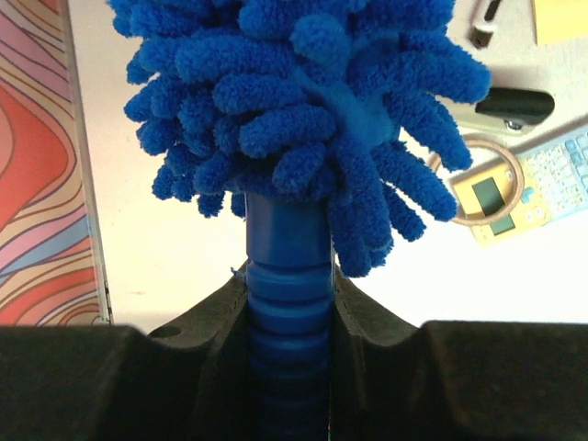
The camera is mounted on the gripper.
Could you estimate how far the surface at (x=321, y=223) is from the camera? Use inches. 4
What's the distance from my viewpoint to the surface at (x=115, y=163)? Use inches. 19
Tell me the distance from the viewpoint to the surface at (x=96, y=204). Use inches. 19
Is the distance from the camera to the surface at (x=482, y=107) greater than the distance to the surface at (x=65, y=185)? Nope
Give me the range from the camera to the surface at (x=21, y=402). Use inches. 1
